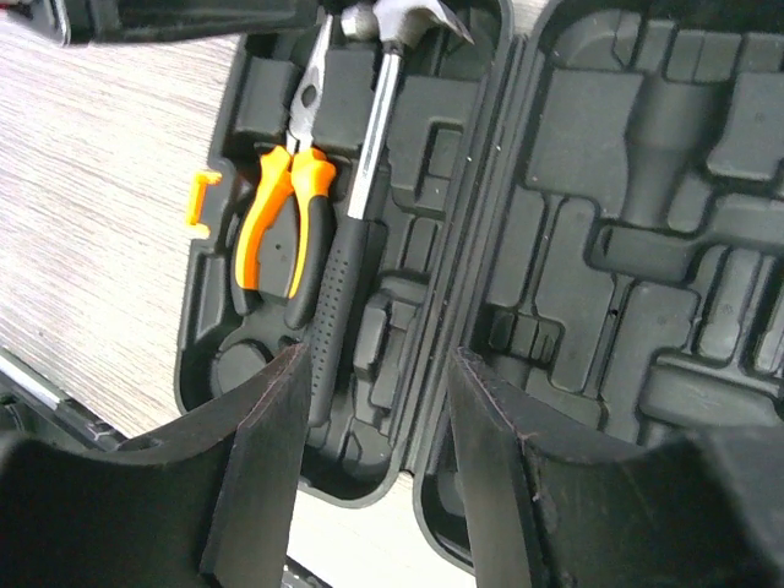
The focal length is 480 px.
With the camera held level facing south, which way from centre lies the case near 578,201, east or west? west
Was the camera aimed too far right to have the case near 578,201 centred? no
